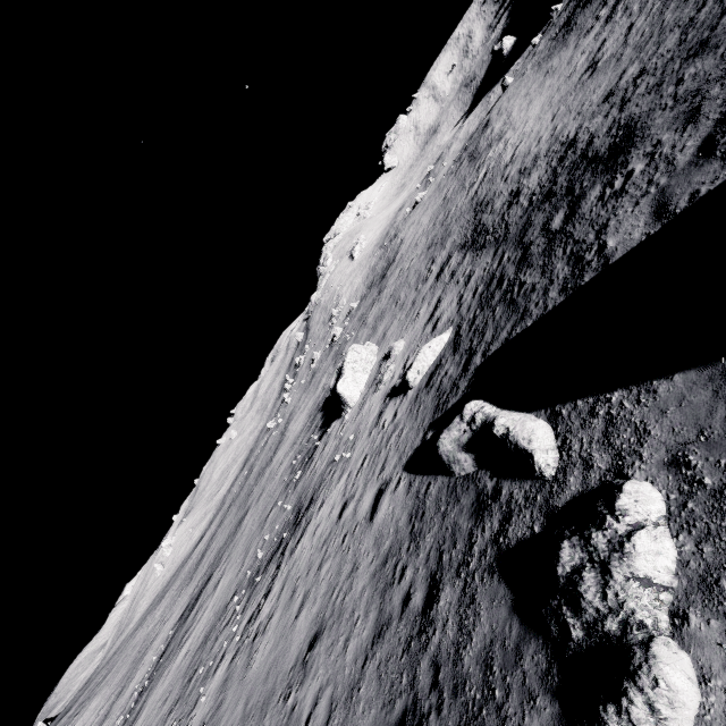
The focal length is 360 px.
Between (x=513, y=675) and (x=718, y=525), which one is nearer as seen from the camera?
(x=718, y=525)

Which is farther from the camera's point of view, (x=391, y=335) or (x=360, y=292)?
(x=360, y=292)

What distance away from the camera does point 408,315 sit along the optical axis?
26.6 m

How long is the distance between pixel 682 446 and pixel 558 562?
2.28m

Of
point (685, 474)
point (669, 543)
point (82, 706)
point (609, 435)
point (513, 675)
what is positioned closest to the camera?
point (669, 543)

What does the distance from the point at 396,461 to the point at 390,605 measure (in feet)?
17.6

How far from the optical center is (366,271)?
78438mm

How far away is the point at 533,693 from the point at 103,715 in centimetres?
5835

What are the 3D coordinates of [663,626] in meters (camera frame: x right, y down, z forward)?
(3.23, 2.84, 3.90)

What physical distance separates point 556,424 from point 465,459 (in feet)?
8.92

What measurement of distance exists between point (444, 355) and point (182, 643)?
31.9 metres

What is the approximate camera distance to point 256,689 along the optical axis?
42.5 ft

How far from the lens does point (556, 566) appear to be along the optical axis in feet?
17.1

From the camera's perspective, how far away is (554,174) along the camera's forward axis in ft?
51.8

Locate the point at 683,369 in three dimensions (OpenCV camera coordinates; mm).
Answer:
(4711, 92, 5336)

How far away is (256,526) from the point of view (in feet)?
99.7

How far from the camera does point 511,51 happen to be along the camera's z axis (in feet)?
213

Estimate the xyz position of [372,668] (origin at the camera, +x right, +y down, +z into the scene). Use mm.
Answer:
(218, 6915, 8211)

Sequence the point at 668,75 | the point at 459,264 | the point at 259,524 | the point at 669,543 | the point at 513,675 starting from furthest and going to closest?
the point at 259,524 → the point at 459,264 → the point at 668,75 → the point at 513,675 → the point at 669,543

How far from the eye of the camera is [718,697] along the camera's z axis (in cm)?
331

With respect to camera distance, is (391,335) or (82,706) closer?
(391,335)

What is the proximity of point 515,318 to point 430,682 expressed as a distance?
9342mm

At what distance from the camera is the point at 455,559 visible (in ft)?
25.3
